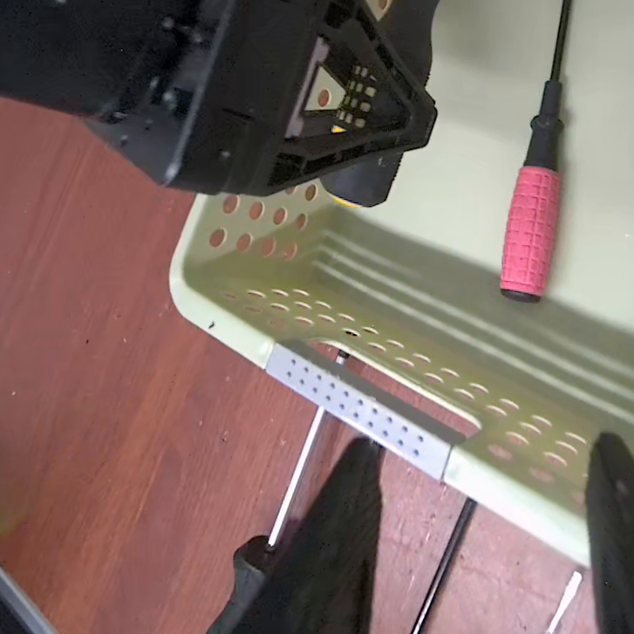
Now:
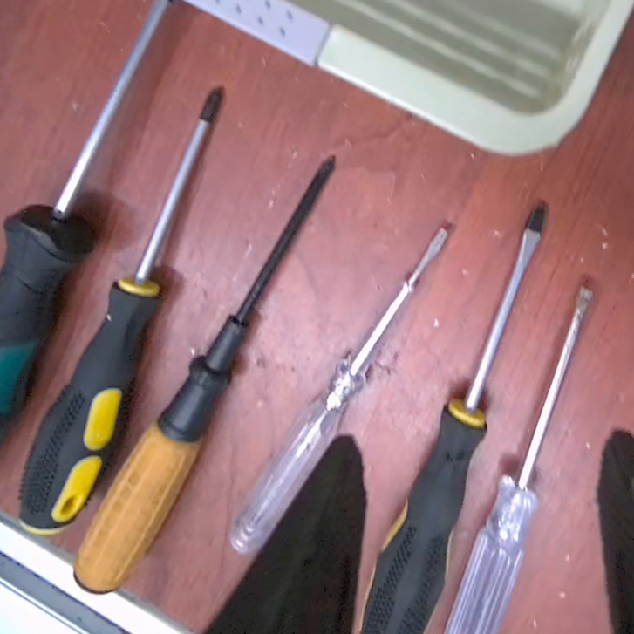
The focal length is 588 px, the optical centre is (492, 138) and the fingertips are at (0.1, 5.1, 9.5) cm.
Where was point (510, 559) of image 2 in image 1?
out of view
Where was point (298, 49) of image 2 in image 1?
[429, 467]
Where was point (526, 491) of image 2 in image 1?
out of view
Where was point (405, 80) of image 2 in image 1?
[515, 503]
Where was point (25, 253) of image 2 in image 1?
[246, 587]
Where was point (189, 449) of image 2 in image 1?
out of view
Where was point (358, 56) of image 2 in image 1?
[475, 476]
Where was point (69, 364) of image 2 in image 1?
out of view
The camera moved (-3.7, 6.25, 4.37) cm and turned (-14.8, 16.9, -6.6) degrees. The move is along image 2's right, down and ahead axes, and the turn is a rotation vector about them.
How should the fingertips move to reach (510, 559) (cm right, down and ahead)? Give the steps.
In image 1: out of view, so can't triangulate
Depth by eye ≈ 21.2 cm
Right of the camera ≈ 0.7 cm
Down from the camera ≈ 14.2 cm
Offset = (right, down, depth) − fingertips = (0.7, 14.2, 21.2) − (0.1, 5.1, 9.5) = (0.6, 9.1, 11.7) cm
Between the fingers? no
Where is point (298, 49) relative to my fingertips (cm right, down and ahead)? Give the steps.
In image 1: (429, 467)
Lens distortion: small, but non-square pixels can throw off triangulation
Depth by eye ≈ 14.4 cm
Right of the camera ≈ -4.7 cm
Down from the camera ≈ -2.0 cm
Offset = (right, down, depth) − fingertips = (-4.7, -2.0, 14.4) − (0.1, 5.1, 9.5) = (-4.8, -7.1, 4.9) cm
Between the fingers? no
